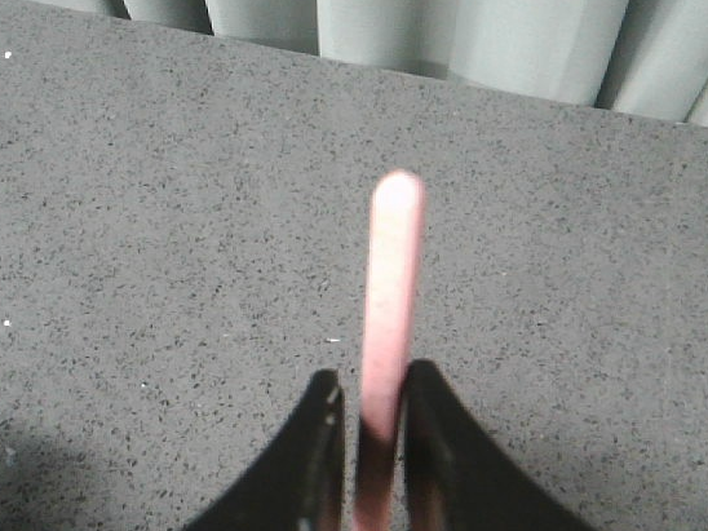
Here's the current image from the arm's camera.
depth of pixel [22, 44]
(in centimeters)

It's about 44.1 cm away.

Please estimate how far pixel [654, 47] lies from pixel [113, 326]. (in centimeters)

That's roughly 33.0 cm.

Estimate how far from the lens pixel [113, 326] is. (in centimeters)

Close to 32.0 cm.

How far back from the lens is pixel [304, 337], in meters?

Roughly 0.313 m from the viewpoint.

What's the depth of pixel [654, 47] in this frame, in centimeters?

I'd estimate 35.7 cm.

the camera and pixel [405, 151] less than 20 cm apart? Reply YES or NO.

NO

